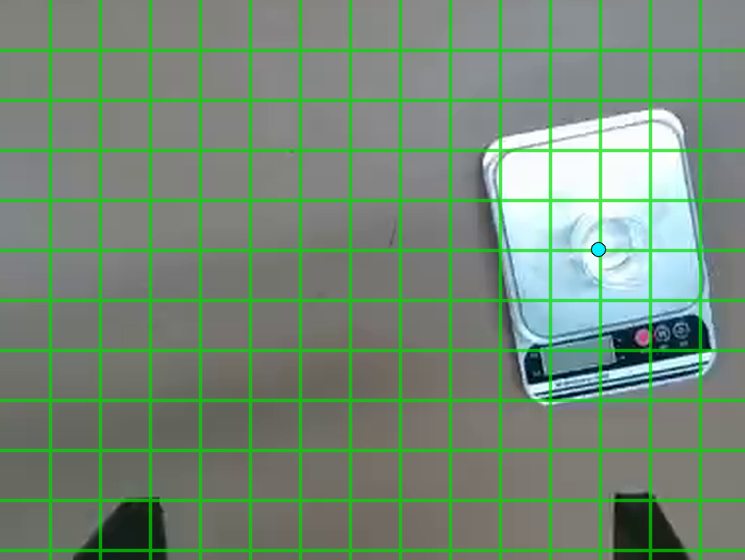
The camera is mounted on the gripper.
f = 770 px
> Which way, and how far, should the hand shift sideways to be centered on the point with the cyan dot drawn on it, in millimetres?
Right by 123 mm.
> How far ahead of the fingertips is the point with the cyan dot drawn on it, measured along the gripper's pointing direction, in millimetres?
400 mm.
